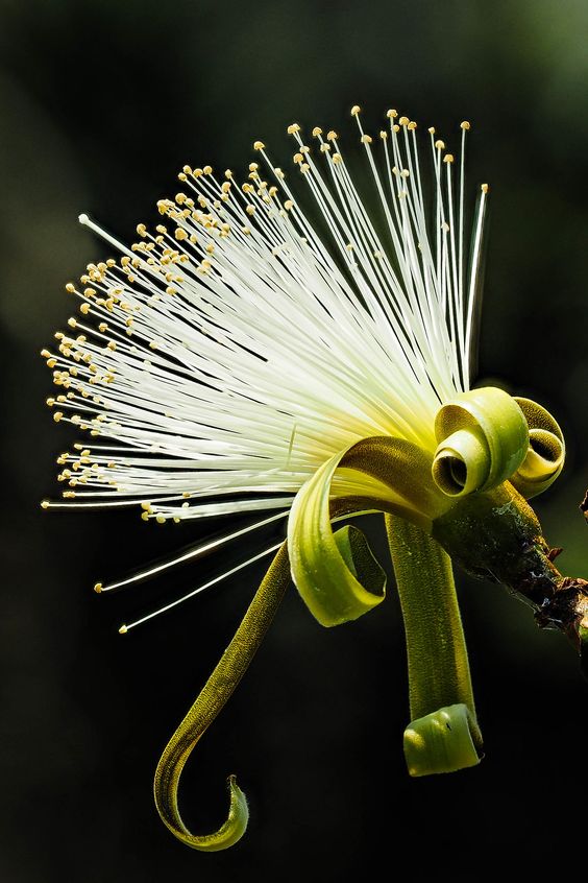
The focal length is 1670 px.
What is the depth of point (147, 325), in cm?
40.8
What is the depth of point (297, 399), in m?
0.38
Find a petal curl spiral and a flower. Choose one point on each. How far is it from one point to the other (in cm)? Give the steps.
Petal curl spiral: at (479, 442), depth ~ 33.5 cm
Flower: at (314, 413), depth ~ 37.8 cm
Difference in the image plane ~ 3.3 cm
Depth difference = 37.8 - 33.5 = 4.3 cm
Total distance = sqrt(difference in the image plane**2 + depth difference**2) = sqrt(3.3**2 + 4.3**2) = 5.4 cm
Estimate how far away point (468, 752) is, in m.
0.34
